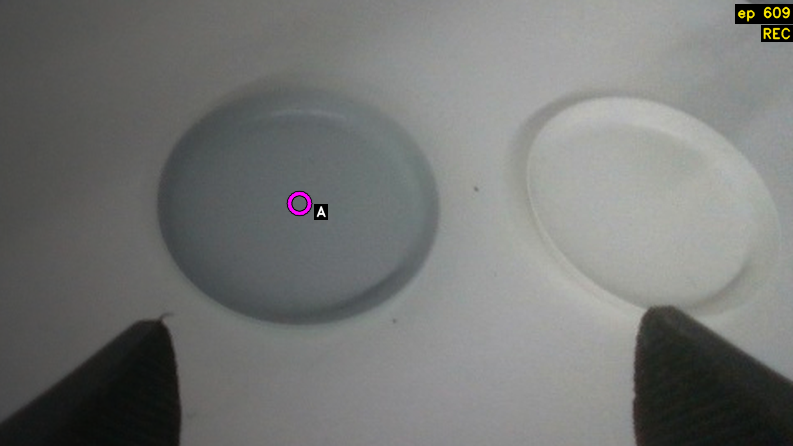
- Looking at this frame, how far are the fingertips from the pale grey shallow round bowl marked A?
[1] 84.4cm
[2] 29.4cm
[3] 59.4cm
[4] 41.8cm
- 4
